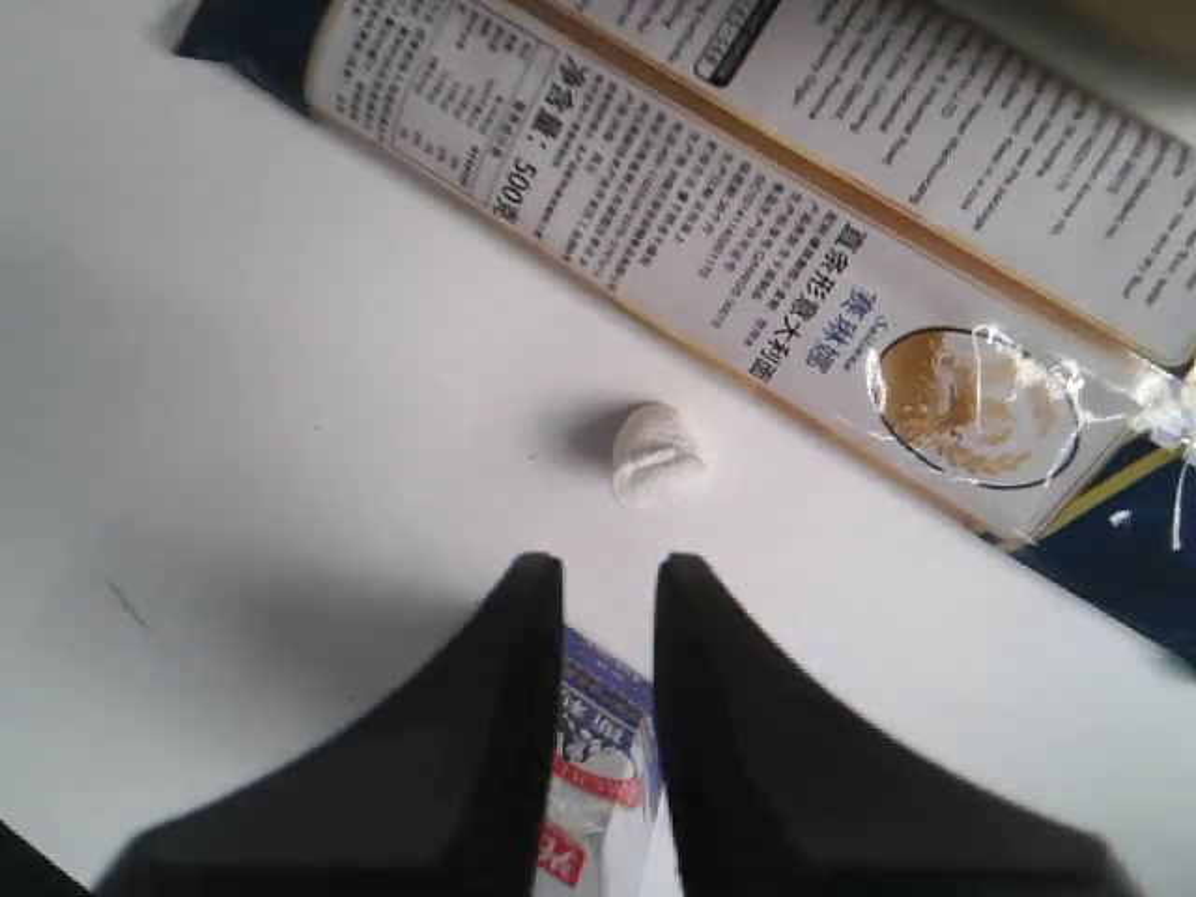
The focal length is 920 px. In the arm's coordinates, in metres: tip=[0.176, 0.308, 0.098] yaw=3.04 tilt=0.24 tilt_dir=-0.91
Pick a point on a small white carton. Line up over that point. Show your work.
Small white carton: at (602, 757)
Where the gripper would land: (663, 489)
Error right in the image ≈ -0.008 m
Error up in the image ≈ -0.050 m
Image right, in the arm's axes = (cos(yaw), sin(yaw)) = (cos(3.04), sin(3.04)) = (-0.995, 0.101)
Image up, in the arm's axes = (-sin(yaw), cos(yaw)) = (-0.101, -0.995)
Move = error right × image right + error up × image up = -0.008 × (-0.995, 0.101) + (-0.050) × (-0.101, -0.995) = (0.013, 0.049) m
Goal = tip + move = (0.176, 0.308) + (0.013, 0.049) = (0.189, 0.357) m
Length of the move = √(0.013² + 0.049²) = 0.051 m
Lined up before the move (within 0.02 m)? 0.051 ≥ 0.02, so no
